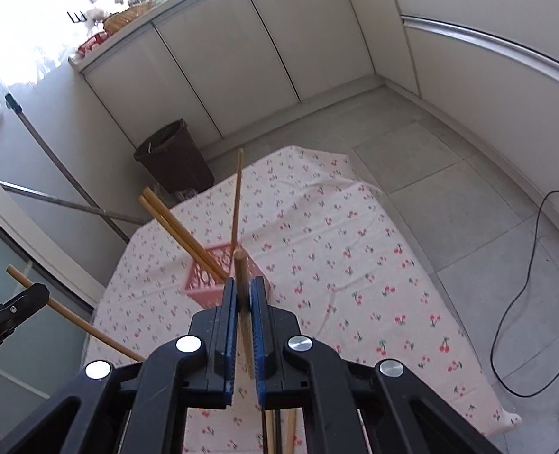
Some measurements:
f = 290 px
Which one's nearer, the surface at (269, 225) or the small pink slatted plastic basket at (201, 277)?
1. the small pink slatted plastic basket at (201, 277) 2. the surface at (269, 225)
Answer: 1.
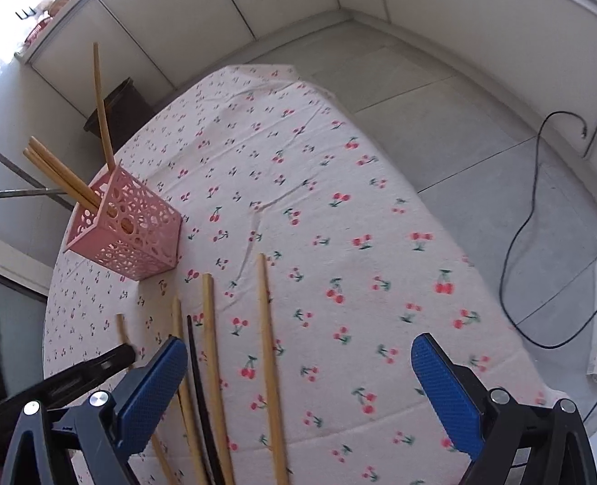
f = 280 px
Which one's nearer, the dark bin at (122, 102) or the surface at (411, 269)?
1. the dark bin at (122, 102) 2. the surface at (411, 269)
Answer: 2.
